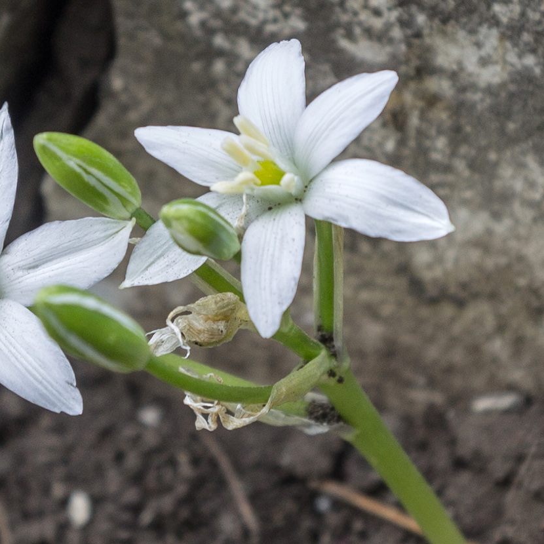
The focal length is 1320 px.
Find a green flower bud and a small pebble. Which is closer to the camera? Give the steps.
Green flower bud: at (92, 329), depth ≈ 11.3 cm
Small pebble: at (496, 403), depth ≈ 17.1 cm
Compare the depths: 11.3 < 17.1
Answer: green flower bud
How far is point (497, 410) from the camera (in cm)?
17.0
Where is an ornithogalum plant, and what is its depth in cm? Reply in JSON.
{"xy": [181, 244], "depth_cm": 11.7}
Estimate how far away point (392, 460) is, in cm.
13.8
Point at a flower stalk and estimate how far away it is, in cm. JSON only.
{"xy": [387, 445], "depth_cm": 13.8}
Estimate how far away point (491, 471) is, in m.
0.165
